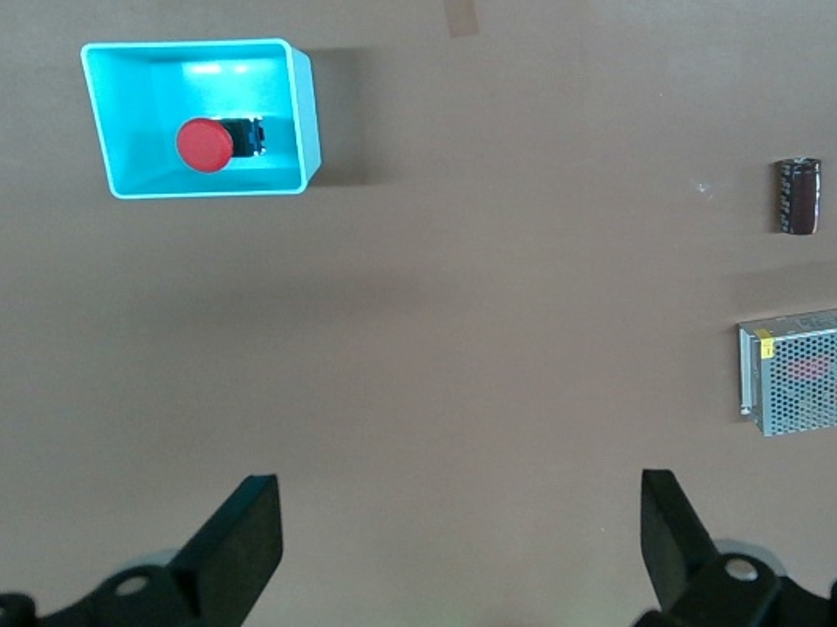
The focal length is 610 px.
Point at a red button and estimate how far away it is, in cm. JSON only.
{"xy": [202, 139], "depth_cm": 41.9}
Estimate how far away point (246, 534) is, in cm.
13.0
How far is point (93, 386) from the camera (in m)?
0.561
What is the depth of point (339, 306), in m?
0.545
